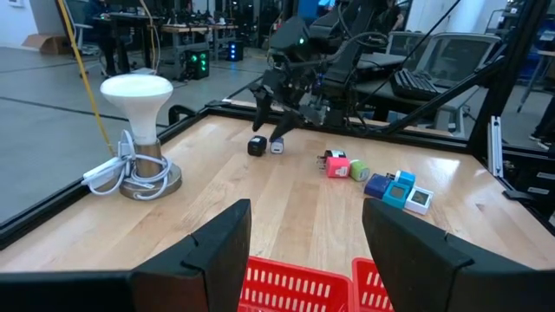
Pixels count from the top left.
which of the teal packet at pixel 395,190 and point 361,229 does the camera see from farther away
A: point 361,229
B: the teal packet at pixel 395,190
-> B
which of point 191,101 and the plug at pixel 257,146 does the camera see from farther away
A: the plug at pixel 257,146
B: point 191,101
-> B
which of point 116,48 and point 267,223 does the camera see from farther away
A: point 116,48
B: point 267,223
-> A
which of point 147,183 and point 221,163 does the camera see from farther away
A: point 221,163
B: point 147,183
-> A
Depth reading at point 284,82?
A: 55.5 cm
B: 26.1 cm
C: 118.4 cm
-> A
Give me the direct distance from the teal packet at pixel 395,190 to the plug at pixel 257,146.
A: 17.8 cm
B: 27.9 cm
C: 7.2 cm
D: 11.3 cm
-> B
